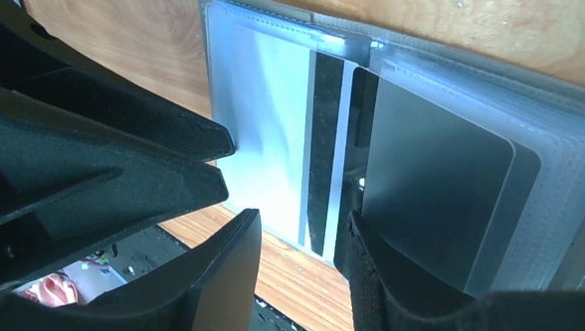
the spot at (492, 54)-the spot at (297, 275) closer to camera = spot at (492, 54)
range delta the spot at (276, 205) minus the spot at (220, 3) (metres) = 0.028
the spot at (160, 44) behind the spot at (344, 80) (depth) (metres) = 0.095
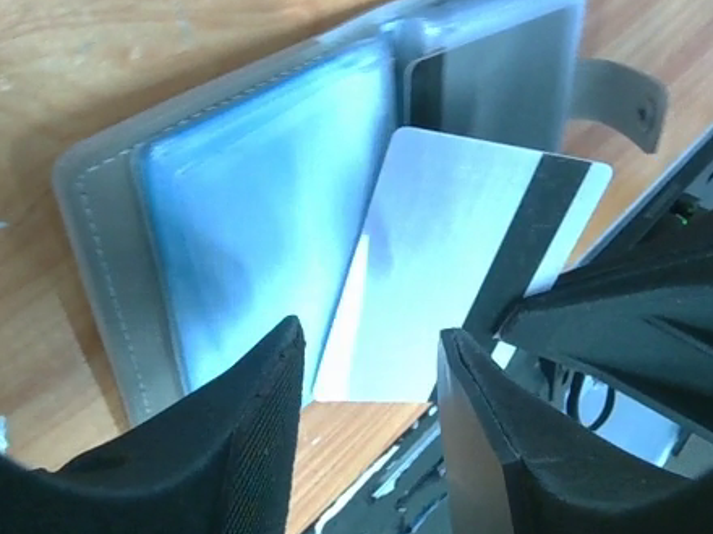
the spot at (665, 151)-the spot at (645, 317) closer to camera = spot at (645, 317)
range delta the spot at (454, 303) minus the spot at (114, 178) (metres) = 0.071
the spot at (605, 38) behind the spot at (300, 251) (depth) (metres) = 0.085
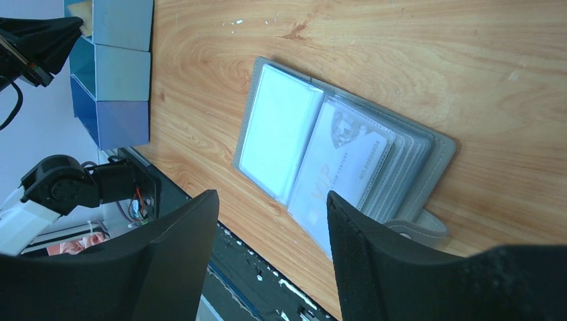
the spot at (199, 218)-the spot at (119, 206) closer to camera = spot at (199, 218)
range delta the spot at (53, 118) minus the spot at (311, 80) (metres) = 0.451
